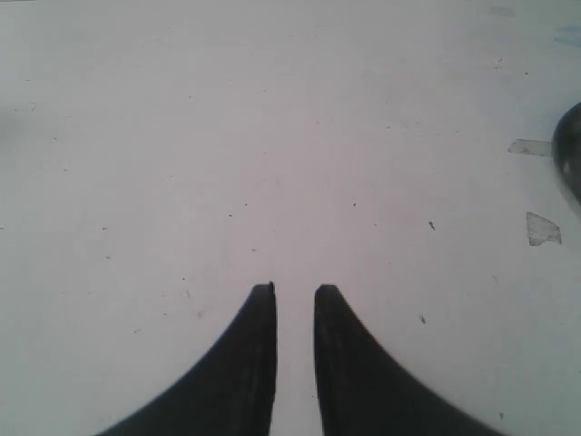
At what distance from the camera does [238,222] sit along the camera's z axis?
30.7cm

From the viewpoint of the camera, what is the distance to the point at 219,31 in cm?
54.6

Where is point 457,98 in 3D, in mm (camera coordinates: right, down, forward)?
(155, -92, 416)

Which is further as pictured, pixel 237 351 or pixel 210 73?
pixel 210 73

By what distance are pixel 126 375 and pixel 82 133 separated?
0.775ft

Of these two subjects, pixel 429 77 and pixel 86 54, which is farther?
pixel 86 54

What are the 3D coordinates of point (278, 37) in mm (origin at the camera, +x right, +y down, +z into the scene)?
(-13, -188, 527)

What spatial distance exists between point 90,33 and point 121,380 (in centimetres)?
45.9

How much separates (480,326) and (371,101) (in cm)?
23.6

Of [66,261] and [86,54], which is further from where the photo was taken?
[86,54]

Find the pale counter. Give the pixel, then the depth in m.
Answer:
[273, 136], 0.380 m

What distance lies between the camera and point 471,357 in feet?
0.77

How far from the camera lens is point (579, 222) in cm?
30.1

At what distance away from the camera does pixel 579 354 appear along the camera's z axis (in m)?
0.23

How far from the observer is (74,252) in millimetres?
291

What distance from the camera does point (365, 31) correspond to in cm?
53.4

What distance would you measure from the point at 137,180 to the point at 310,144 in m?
0.14

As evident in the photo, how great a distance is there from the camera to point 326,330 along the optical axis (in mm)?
91
